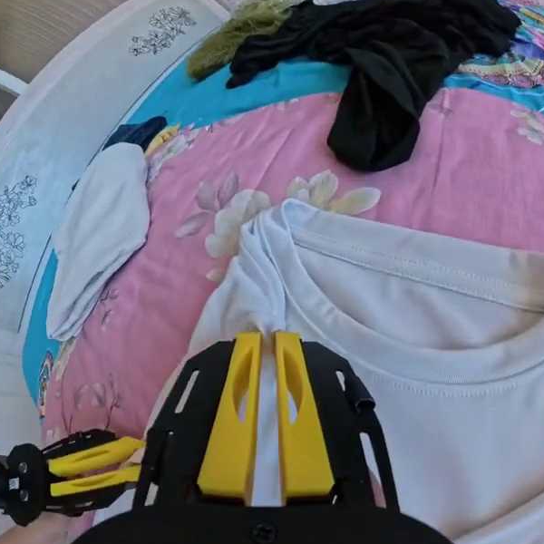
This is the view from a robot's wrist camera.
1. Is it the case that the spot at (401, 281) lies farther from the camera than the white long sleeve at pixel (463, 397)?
Yes.
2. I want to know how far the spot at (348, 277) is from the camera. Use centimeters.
15.9 cm.
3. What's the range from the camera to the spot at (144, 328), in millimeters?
257 mm.
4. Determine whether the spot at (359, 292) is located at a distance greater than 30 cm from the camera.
No.
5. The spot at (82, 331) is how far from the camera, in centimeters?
36.2 cm.
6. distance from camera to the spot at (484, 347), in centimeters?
10.1 cm.
